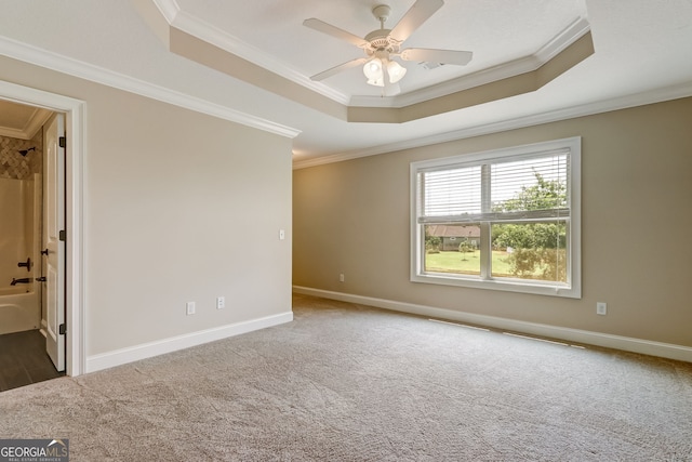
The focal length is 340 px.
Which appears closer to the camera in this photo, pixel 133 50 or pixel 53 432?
pixel 53 432

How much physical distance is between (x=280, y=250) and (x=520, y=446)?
130 inches

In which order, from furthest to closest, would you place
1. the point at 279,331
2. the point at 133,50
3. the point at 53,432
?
the point at 279,331 > the point at 133,50 > the point at 53,432

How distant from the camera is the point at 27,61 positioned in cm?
248

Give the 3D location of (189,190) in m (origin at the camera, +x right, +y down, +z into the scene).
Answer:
(-1.59, -0.41, 3.49)

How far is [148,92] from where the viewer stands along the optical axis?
3.12 m

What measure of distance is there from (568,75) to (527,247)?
1964 mm

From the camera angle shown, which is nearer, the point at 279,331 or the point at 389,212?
the point at 279,331

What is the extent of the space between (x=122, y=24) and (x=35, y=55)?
875 mm

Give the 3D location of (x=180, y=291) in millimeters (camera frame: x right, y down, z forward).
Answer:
(-1644, 600, 3406)

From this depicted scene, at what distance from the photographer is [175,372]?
280cm

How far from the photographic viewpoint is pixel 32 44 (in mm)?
2416

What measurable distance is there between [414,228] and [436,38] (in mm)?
2672

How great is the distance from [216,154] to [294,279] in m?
3.40

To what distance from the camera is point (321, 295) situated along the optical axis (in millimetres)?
6113

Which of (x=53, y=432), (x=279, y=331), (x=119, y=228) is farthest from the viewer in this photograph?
(x=279, y=331)

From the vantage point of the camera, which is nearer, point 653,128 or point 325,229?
point 653,128

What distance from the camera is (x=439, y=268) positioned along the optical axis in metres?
4.87

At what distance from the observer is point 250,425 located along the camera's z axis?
80.7 inches

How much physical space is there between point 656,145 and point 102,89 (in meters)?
5.00

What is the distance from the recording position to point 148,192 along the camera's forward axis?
3.18m

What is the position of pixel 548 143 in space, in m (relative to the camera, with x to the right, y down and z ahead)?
(2.28, -0.98, 3.86)

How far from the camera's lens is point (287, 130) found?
4.38 m
